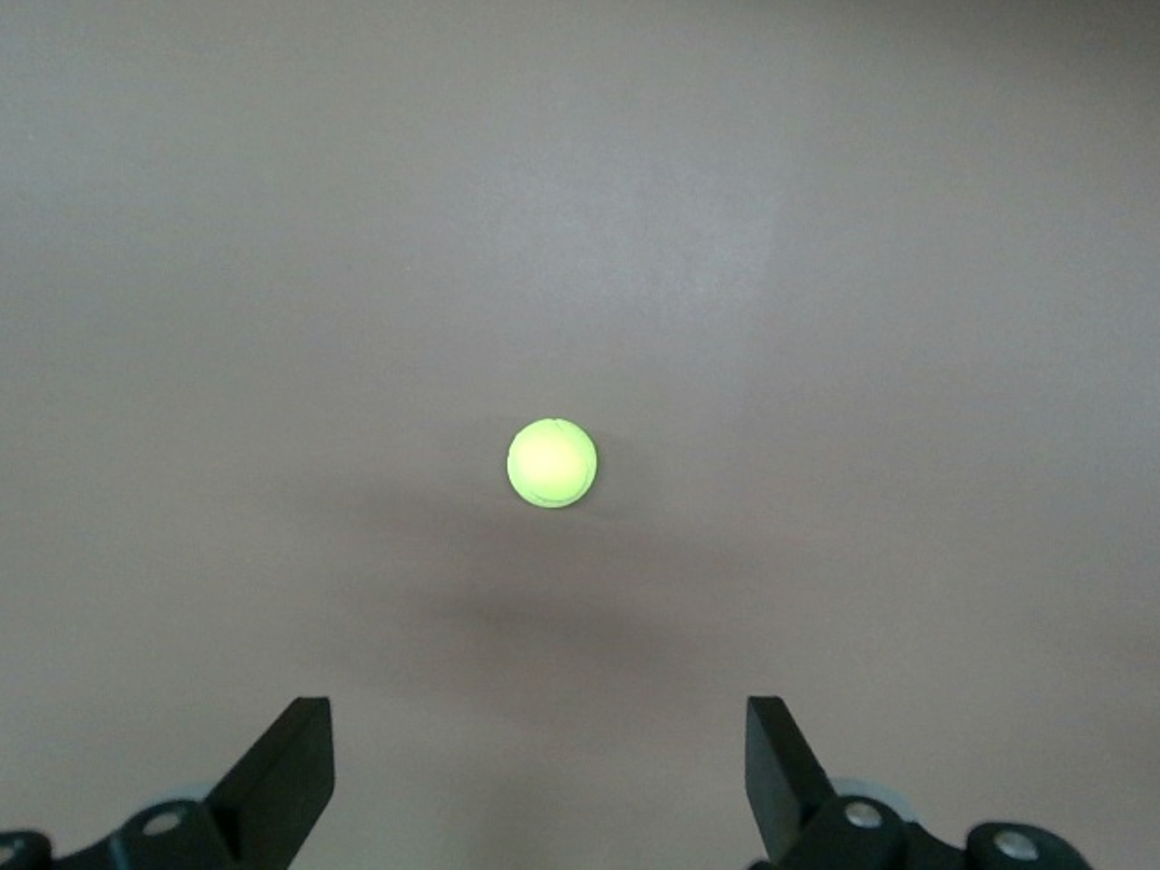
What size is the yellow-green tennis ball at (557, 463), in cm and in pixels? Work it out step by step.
Physical size ≈ 6.5 cm
Opposite edges: (508, 463), (597, 463)
Size in pixels = 597 − 508 = 89 px
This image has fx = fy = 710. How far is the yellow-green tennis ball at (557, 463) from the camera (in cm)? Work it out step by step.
Depth = focal length × physical size / size in pixels = 710 × 6.5 / 89 = 51.9 cm
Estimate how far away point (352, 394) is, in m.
0.552
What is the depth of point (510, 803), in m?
0.591
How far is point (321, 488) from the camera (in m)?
0.563
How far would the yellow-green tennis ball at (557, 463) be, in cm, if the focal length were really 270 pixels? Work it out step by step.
Depth = focal length × physical size / size in pixels = 270 × 6.5 / 89 = 19.7 cm
